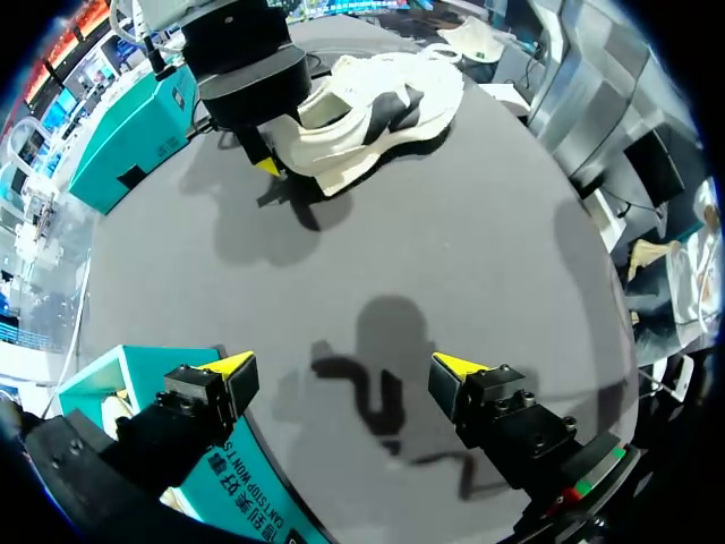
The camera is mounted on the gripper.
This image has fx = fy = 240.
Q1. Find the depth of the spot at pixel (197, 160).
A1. approx. 32.5cm

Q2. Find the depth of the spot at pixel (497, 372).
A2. approx. 7.4cm

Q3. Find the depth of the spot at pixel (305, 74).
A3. approx. 13.5cm

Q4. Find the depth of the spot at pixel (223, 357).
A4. approx. 23.7cm

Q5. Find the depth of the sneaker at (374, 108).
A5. approx. 20.8cm

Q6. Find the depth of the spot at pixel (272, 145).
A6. approx. 22.0cm

